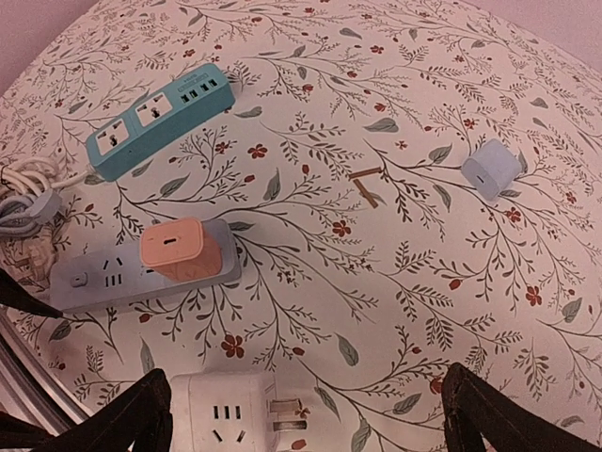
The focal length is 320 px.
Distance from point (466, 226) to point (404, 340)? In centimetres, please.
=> 10.9 centimetres
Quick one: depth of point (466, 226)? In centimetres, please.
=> I'd estimate 24.9 centimetres.
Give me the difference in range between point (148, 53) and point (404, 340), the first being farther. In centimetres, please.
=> Approximately 14.9 centimetres.
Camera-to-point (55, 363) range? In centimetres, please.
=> I'd say 21.4 centimetres.
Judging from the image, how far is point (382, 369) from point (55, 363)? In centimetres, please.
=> Roughly 28.5 centimetres.
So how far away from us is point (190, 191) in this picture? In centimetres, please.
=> That's 27.3 centimetres.
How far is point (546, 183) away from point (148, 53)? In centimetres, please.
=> About 51.5 centimetres, straight-line.
